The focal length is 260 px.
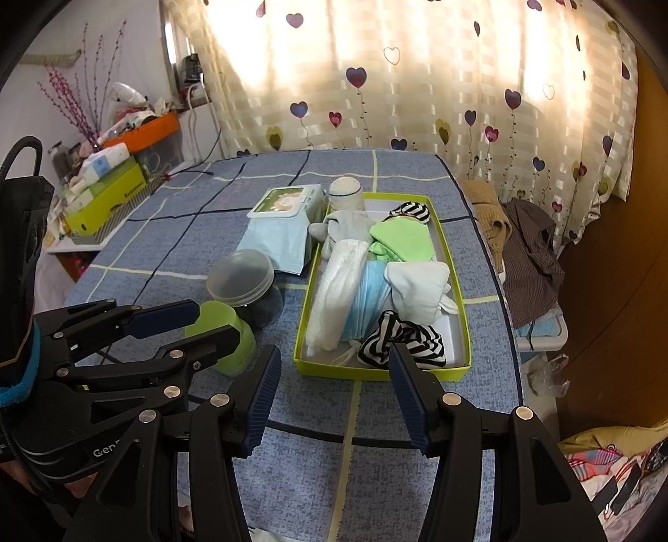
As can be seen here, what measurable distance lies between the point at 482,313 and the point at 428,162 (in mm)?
427

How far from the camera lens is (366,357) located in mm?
207

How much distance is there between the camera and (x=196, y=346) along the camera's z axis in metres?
0.12

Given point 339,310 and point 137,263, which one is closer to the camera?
point 339,310

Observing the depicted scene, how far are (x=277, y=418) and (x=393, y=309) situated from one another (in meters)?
0.14

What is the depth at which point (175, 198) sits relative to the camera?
0.52m

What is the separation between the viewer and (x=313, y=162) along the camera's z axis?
0.56 m

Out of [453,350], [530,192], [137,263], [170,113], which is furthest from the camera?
[530,192]

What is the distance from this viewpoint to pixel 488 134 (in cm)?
55.4

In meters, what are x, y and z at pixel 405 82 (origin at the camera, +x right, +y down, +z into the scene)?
(0.185, -0.516, 0.491)

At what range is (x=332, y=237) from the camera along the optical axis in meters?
0.28

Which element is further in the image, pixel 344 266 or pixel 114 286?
pixel 114 286

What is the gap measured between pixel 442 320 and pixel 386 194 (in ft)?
0.73

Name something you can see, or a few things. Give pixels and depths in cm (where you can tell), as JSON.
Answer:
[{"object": "blue face mask", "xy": [372, 292], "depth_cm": 23.4}, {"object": "lime green tray", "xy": [453, 267]}, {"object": "green cup", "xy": [238, 356]}, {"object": "green cloth", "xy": [401, 242], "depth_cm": 27.5}, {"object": "white rolled towel", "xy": [338, 284], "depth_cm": 22.0}, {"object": "black-and-white striped cloth", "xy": [401, 340]}]

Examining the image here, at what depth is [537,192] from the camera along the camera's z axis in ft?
2.08

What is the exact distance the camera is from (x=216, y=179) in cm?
55.9

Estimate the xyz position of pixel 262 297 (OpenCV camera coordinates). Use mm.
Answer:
(-67, 14, 239)

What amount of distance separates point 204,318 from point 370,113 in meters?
0.68
